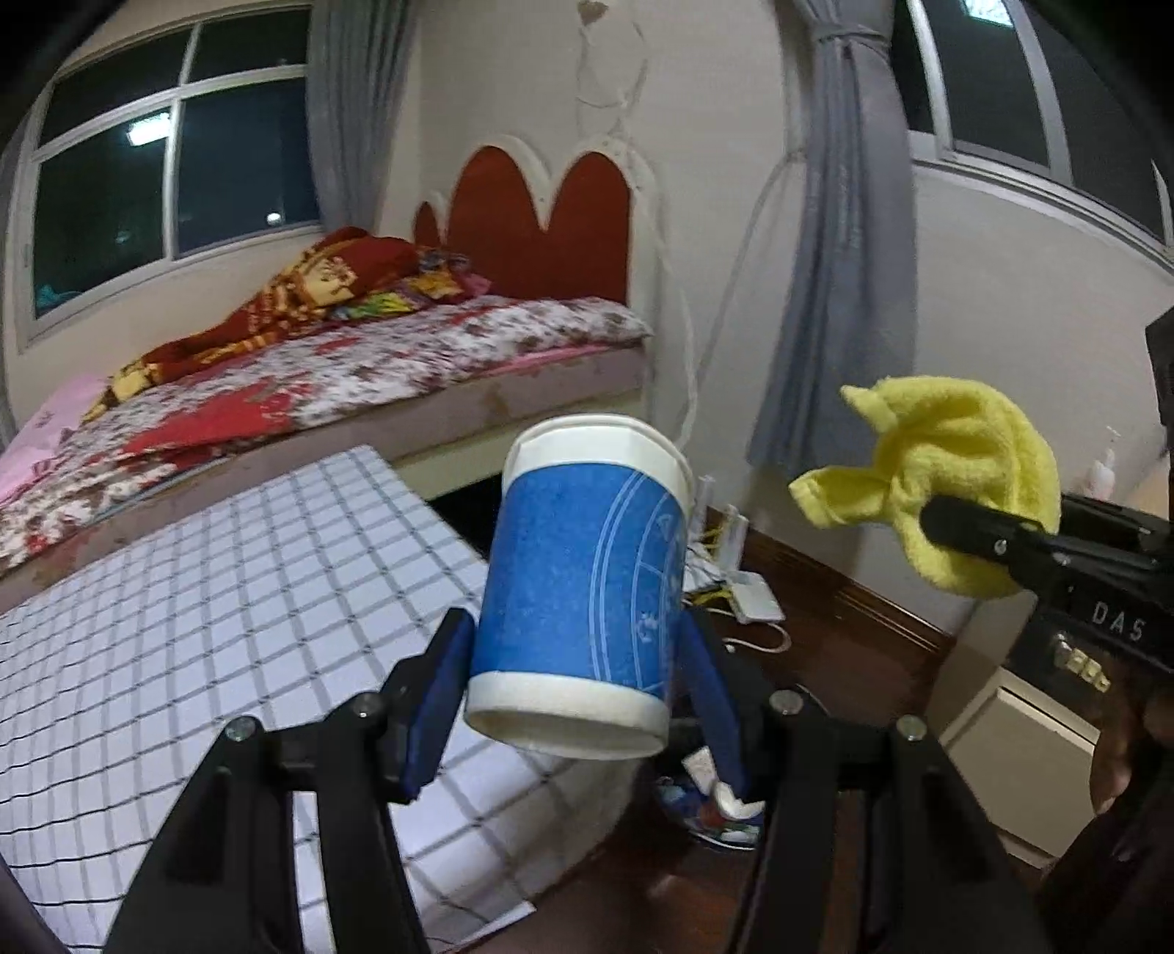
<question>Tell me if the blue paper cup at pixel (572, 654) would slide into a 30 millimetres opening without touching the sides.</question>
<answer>No.</answer>
